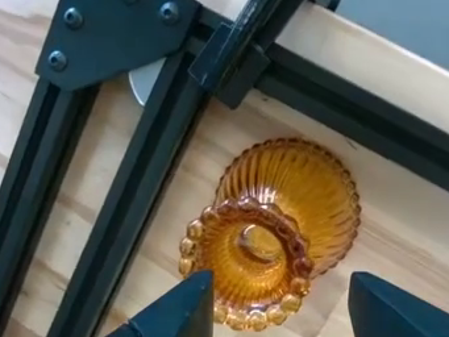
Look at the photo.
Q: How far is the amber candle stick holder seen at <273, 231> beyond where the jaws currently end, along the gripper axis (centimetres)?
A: approx. 1.6 centimeters
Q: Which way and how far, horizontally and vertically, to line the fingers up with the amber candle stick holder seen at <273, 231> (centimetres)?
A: left by 0.2 centimeters, up by 1.0 centimeters
